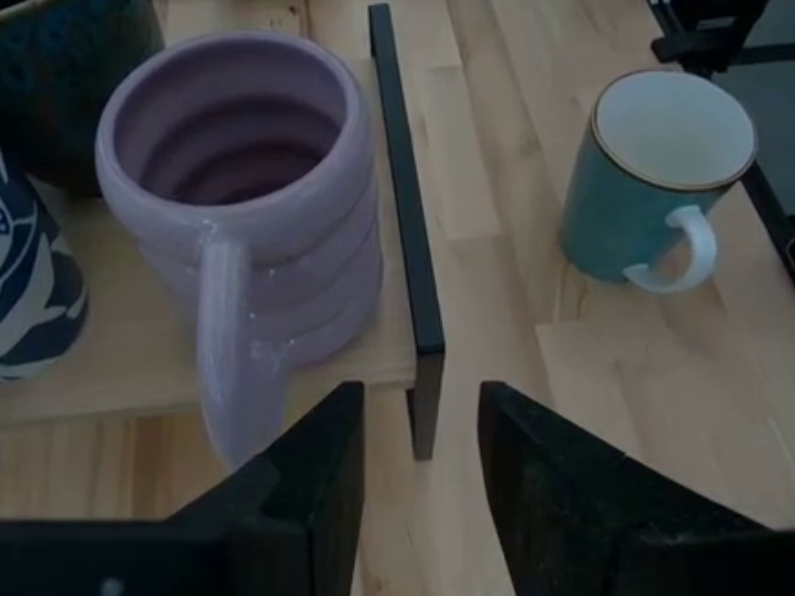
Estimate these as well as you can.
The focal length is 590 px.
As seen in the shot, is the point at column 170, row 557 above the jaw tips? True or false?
false
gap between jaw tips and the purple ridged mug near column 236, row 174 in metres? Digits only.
0.160
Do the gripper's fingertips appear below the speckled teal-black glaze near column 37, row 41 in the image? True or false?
true
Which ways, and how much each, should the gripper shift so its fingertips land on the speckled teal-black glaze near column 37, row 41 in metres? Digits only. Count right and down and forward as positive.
(-0.131, -0.075, 0.131)
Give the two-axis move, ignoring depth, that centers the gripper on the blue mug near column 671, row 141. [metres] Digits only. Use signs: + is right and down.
(0.163, -0.031)
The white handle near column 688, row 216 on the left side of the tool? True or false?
false
